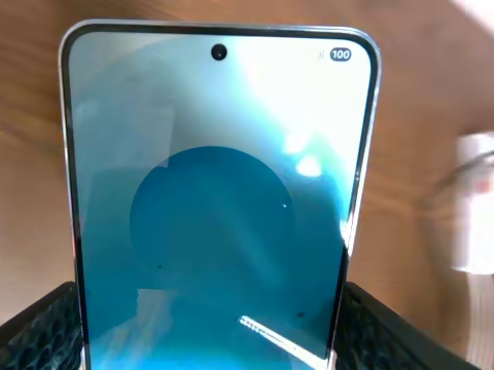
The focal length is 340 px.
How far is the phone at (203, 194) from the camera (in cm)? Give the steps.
True size ≈ 7.0 cm
Endpoints: (69, 194), (359, 194)
Size in the image = 359 − 69 = 290 px
Distance from the camera = focal length × true size / size in the image = 340 × 7.0 / 290 = 8.2 cm
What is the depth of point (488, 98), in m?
0.544
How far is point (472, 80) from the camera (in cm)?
52.1
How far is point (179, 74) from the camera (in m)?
0.073
